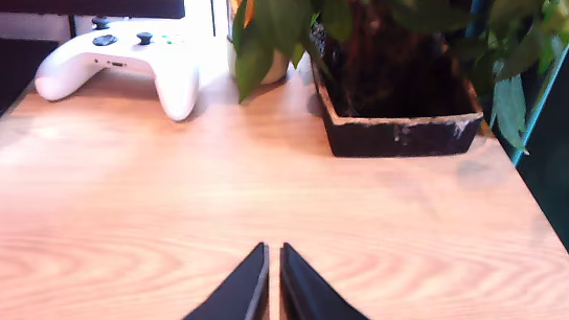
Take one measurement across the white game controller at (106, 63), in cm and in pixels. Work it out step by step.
True size ≈ 14.3 cm
Opposite edges: (50, 54), (198, 78)
Apparent size = √((198 − 50)² + (78 − 54)²) = 150 px
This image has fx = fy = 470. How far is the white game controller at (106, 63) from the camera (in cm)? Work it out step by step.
Distance from the camera = focal length × true size / apparent size = 470 × 14.3 / 150 = 44.8 cm
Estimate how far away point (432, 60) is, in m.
0.43
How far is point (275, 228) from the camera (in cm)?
34.0
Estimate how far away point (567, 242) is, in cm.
63.4
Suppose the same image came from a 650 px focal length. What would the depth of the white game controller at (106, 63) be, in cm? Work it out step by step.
Distance from the camera = focal length × true size / apparent size = 650 × 14.3 / 150 = 62.0 cm
